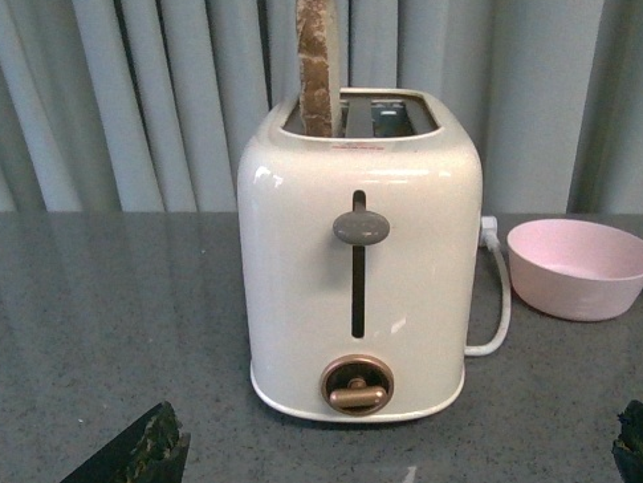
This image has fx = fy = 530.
If the robot picked up the toaster, it would carry it to the pink bowl at pixel (606, 264) by moving it to the right in the frame.
toward the pink bowl at pixel (606, 264), the camera-relative depth direction for the toaster: farther
